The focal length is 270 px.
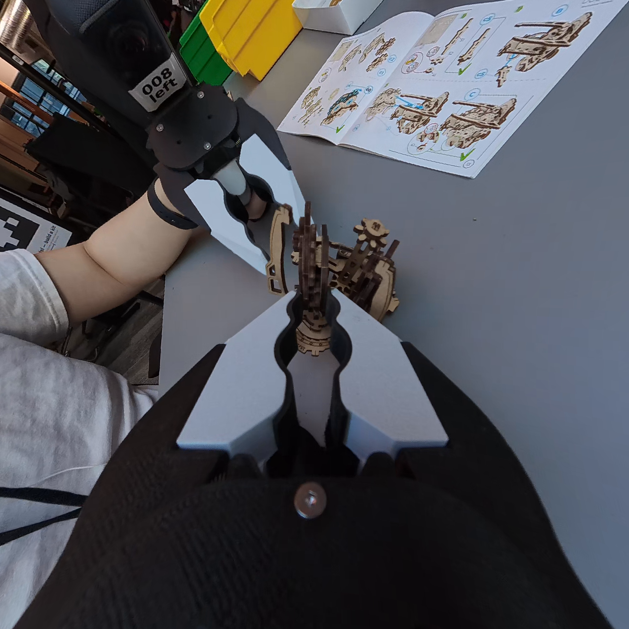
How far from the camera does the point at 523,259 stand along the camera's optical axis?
13.6cm

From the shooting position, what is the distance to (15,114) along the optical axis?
4.462 metres

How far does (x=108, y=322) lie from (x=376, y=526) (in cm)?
308.8

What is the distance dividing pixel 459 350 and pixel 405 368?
7.2 centimetres

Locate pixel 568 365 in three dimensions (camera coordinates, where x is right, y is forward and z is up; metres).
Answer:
(0.107, 0.112, -0.021)

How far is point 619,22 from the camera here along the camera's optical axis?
0.148 meters

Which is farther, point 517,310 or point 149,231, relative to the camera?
point 149,231

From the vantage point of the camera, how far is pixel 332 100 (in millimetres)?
293

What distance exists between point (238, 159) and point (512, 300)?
0.671 feet

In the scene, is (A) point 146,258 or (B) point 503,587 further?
(A) point 146,258

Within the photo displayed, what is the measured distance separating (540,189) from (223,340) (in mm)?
262

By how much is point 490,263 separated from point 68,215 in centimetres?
287.4

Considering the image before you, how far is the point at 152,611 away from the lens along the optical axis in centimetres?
3.9

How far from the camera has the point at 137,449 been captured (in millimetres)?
63

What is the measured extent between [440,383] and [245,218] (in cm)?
23.6

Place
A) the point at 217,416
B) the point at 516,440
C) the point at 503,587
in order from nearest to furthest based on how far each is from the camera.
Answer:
the point at 503,587 → the point at 217,416 → the point at 516,440

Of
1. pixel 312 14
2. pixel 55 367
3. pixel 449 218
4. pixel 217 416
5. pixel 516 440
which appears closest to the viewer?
pixel 217 416

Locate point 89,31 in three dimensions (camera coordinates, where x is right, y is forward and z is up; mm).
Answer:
(-109, 130, 138)

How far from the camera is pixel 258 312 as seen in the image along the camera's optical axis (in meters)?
0.249

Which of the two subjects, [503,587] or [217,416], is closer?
[503,587]

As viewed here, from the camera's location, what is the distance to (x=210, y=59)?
647mm

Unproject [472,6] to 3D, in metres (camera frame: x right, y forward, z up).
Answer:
(0.132, 0.221, 0.256)

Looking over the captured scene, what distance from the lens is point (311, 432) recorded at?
0.173 metres
